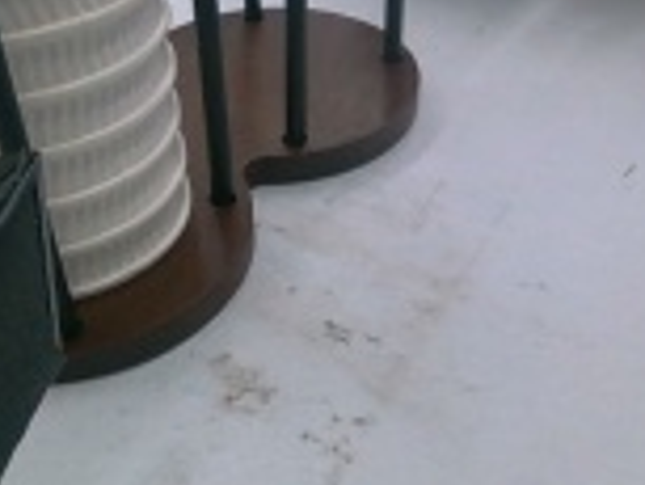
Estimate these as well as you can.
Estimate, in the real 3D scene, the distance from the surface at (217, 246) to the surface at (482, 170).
about 10 centimeters
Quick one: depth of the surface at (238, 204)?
about 27 centimeters
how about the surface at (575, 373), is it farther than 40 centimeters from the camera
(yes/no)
no
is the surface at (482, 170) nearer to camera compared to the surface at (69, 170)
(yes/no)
no
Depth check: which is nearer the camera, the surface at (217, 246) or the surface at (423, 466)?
the surface at (423, 466)
